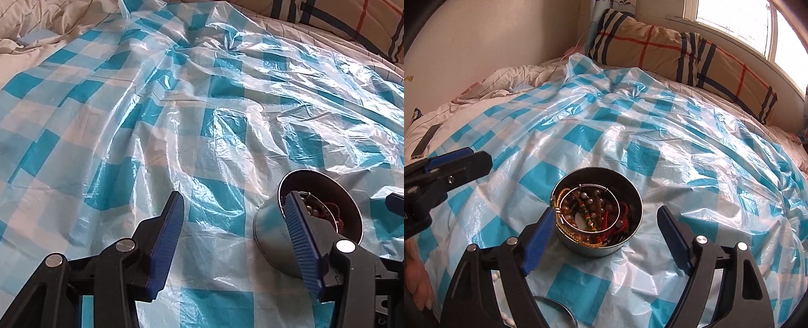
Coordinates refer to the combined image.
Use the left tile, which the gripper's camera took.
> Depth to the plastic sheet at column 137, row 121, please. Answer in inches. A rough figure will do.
~11 in
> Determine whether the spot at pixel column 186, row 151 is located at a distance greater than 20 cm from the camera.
Yes
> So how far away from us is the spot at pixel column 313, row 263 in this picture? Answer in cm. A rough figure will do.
~8 cm
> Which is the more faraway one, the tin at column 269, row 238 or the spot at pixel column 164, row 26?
The spot at pixel column 164, row 26
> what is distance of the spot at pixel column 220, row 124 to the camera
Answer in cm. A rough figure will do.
~31 cm
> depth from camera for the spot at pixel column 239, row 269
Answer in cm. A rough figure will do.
~19 cm
